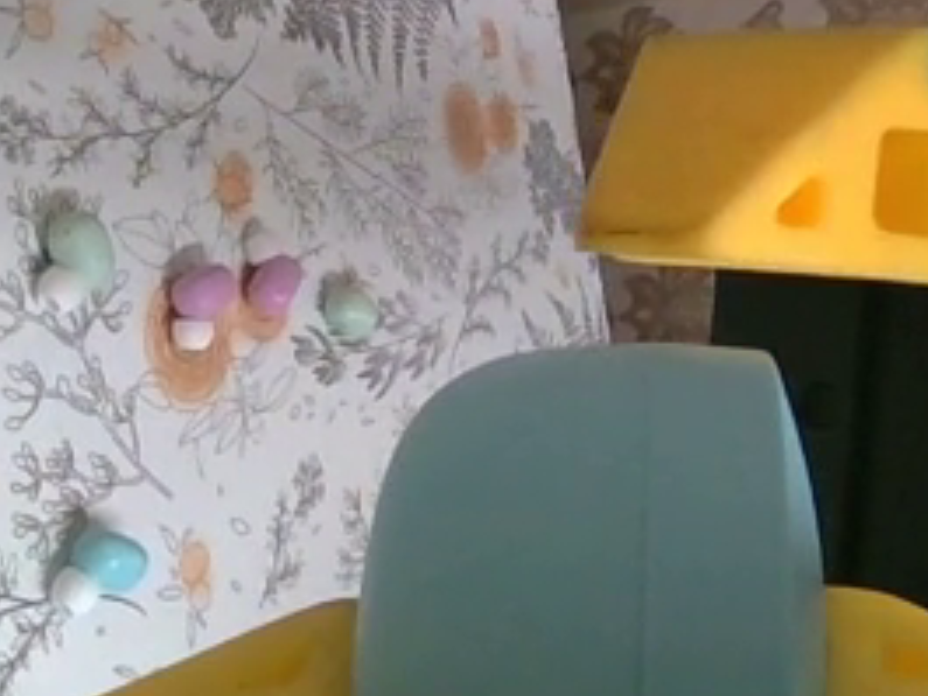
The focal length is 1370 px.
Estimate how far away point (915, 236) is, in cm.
13.2
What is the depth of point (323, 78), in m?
0.498
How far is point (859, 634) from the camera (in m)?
0.082
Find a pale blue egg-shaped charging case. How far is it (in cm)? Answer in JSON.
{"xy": [586, 561], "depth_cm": 7.4}
